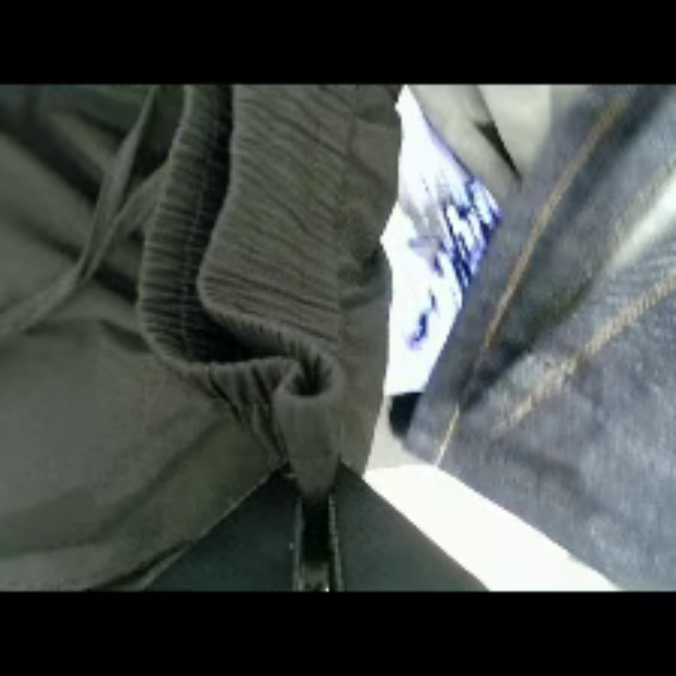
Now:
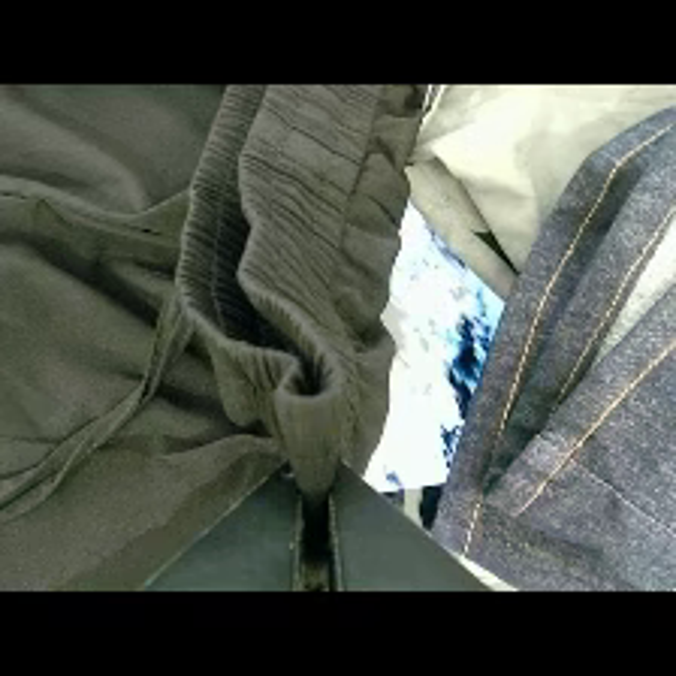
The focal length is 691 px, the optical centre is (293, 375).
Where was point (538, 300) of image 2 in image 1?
[541, 208]
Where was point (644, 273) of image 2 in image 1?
[663, 187]
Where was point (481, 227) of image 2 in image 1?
[482, 116]
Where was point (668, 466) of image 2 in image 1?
[661, 392]
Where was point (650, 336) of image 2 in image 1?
[662, 260]
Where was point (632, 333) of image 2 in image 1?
[642, 254]
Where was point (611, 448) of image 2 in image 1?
[604, 371]
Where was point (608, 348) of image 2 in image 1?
[614, 266]
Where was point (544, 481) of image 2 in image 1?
[528, 400]
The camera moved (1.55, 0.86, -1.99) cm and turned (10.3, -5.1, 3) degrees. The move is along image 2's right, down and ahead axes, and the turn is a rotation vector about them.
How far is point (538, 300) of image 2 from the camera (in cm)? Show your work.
Match in image 1: (541, 208)
Lens distortion: small
Without the rotation = (541, 208) rotated by (-10.3, 5.1, -3) degrees = (599, 317)
Shift in x = 599 - 538 = 61 px
Pixels from centre = 599 - 293 = 306 px
Depth = (focal length * move right - pixels from centre * move ahead) / shift = (691 * 1.55 - 306 * (-1.99)) / 61 = (1071.05 - (-608.94)) / 61 = 1679.99 / 61 = 27.5 cm
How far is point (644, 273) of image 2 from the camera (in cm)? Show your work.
Match in image 1: (663, 187)
Lens distortion: small
Without the rotation = (663, 187) rotated by (-10.3, 5.1, -3) degrees = (724, 288)
Shift in x = 724 - 644 = 80 px
Pixels from centre = 724 - 293 = 431 px
Depth = (focal length * move right - pixels from centre * move ahead) / shift = (691 * 1.55 - 431 * (-1.99)) / 80 = (1071.05 - (-857.69)) / 80 = 1928.74 / 80 = 24.1 cm
